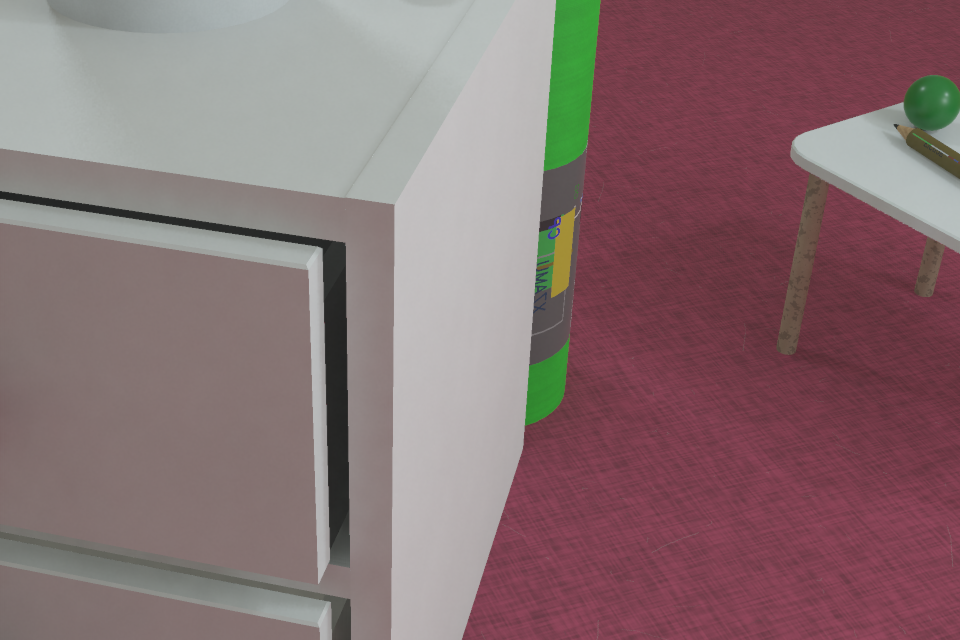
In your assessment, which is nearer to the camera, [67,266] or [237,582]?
[67,266]

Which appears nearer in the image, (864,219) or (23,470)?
(23,470)

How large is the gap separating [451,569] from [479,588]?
92 mm

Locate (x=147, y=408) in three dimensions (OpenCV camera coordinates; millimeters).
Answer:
(-99, 26, 411)

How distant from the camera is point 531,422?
2.479 feet

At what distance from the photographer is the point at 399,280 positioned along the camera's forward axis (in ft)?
1.271

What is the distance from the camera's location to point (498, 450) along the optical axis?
644 mm

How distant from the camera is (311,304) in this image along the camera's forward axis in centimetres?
37.9

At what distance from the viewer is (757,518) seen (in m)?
0.698

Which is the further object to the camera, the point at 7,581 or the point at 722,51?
the point at 722,51

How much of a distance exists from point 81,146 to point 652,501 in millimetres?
399

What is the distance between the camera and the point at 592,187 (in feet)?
3.259

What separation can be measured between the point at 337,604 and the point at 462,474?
0.088m

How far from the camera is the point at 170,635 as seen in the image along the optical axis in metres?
0.462

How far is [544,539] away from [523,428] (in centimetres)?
7.0

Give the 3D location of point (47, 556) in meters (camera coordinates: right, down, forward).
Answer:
(-0.146, 0.080, 0.465)

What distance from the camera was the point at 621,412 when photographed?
0.768 metres
